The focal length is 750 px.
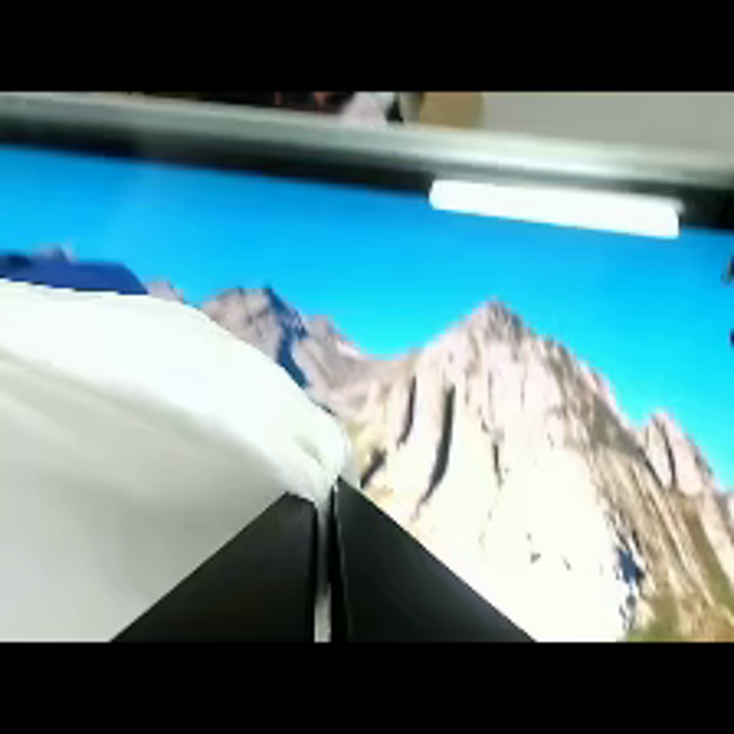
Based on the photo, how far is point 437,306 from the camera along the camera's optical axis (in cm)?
82.5

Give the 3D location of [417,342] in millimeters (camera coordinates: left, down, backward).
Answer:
(-105, -68, -796)

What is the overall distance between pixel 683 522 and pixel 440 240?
41.1 centimetres

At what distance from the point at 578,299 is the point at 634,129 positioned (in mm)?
347

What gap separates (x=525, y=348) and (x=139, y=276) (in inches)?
17.35

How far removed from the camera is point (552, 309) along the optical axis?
0.81 m

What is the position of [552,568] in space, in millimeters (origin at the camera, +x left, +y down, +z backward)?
(-198, 137, -636)

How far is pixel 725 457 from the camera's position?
0.70 metres

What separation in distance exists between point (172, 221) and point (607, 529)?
0.61m

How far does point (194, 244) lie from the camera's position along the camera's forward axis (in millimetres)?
899

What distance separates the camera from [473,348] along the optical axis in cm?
78.8

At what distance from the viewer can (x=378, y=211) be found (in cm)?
91.8

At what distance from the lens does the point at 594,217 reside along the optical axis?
0.90 m

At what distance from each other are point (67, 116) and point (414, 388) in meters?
0.65

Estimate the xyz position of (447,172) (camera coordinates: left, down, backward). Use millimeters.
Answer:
(-165, -300, -962)

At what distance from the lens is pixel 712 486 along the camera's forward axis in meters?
0.68

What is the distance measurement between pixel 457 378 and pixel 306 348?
0.16 metres

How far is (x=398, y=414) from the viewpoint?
2.432ft

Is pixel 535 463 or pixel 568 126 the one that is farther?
pixel 568 126

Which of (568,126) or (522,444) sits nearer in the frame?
(522,444)

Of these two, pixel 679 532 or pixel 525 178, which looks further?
pixel 525 178
